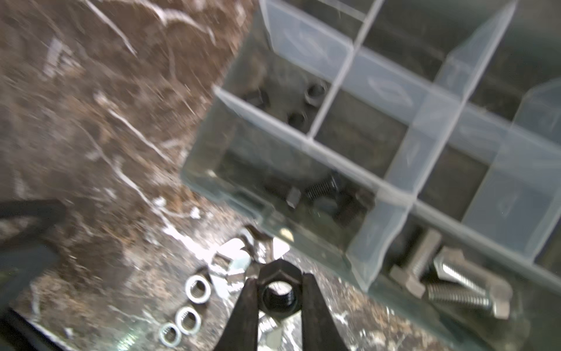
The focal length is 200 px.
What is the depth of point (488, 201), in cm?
15.7
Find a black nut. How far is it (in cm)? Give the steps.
Location: (279, 302)
Edge pixels: (257, 289), (301, 289)
Span in pixels = 301 - 257 = 44 px
True span ≈ 1.9 cm
Distance = focal length × true span / span in pixels = 200 × 1.9 / 44 = 8.6 cm
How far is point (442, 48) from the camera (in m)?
0.17
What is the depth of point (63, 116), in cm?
21.1
